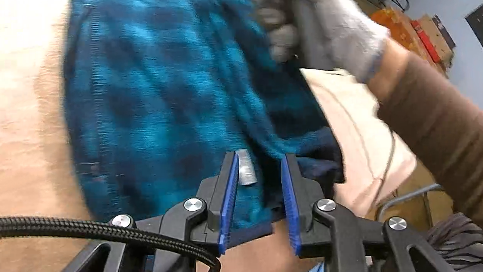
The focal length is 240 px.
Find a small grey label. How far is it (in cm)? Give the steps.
Position in the image: (246, 168)
Edges: (246, 149), (248, 185)
Apparent size = √((248 - 246)² + (185 - 149)²) = 36 px
Physical size ≈ 3.0 cm
Distance from the camera = focal length × physical size / apparent size = 240 × 3.0 / 36 = 20.0 cm
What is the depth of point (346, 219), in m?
0.070
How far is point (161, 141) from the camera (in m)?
0.165
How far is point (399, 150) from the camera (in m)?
0.421
